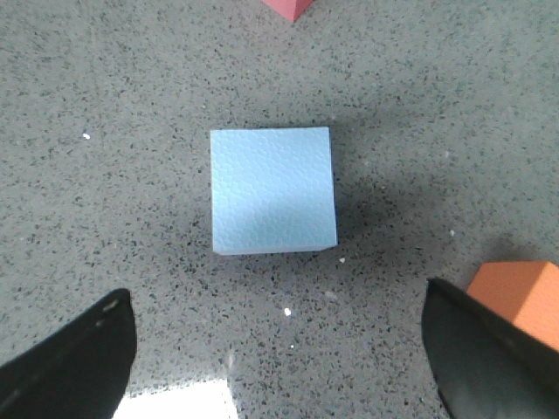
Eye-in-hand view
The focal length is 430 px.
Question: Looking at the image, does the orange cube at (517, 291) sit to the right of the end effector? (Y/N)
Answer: Y.

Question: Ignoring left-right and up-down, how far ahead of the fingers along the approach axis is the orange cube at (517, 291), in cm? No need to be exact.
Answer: ~9 cm.

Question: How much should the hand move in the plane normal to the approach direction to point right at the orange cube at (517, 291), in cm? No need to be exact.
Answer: 11 cm right, 5 cm down.

